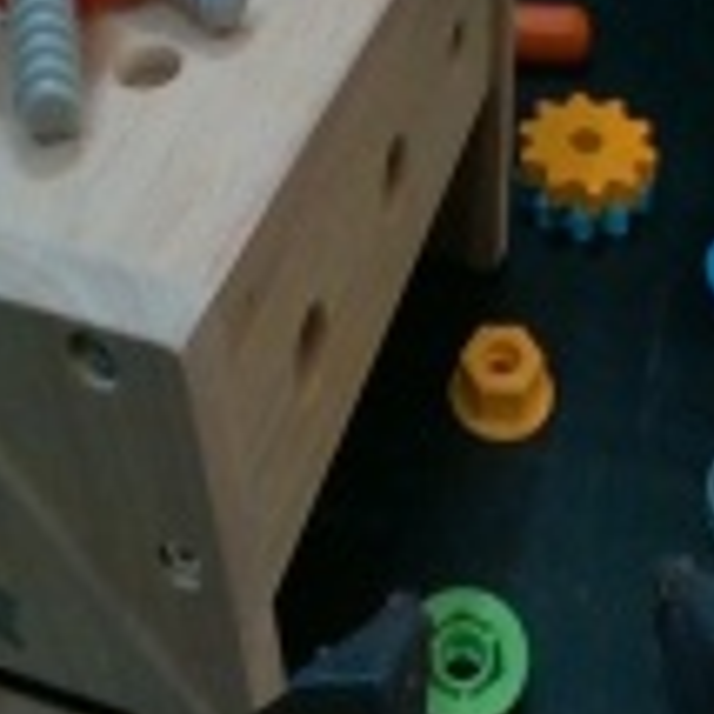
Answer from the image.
[request] Point to the wooden box. Not visible? Then just say n/a.
[reply] (x=70, y=270)
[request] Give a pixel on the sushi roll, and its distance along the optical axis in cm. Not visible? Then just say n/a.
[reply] n/a
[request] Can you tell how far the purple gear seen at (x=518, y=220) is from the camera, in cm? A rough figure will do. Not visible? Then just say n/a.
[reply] n/a
[request] I want to know how far the surface at (x=490, y=430) is from the camera. Measure in cm. A rough figure will do.
[reply] The z-distance from the camera to the surface at (x=490, y=430) is 31 cm.
